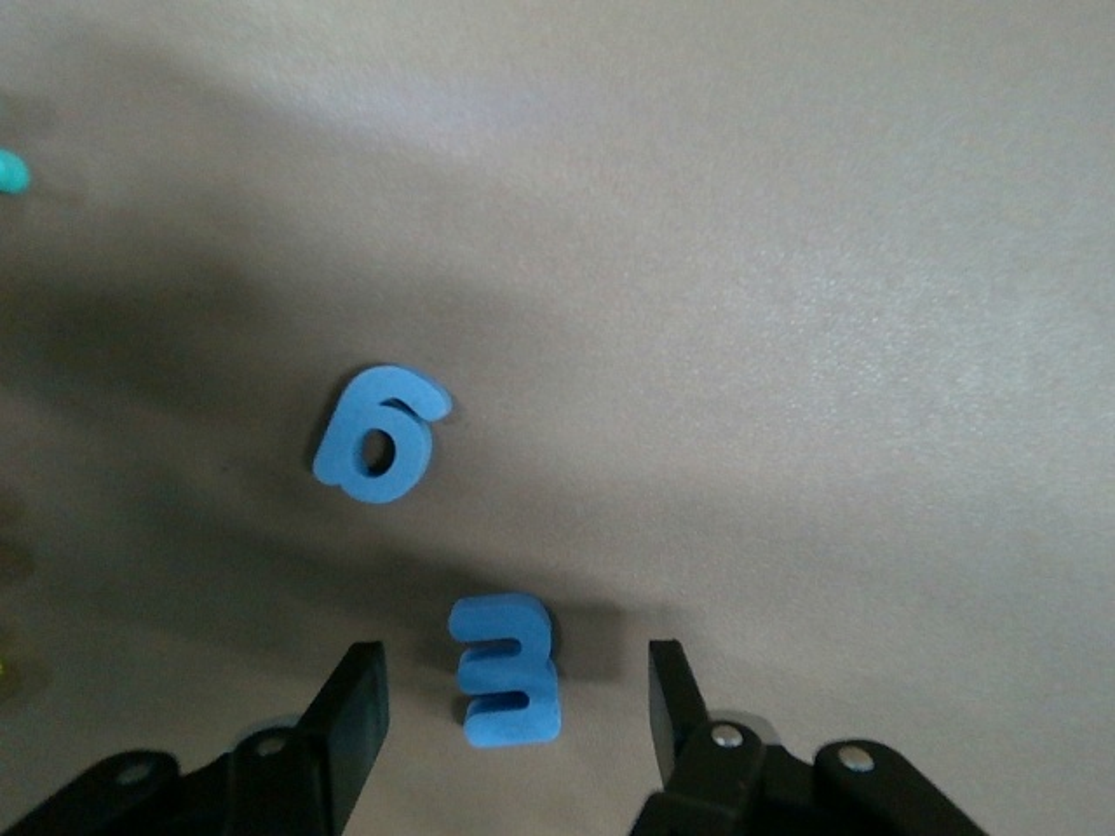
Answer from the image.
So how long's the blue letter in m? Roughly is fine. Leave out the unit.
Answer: 0.04
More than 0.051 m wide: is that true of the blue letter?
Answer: no
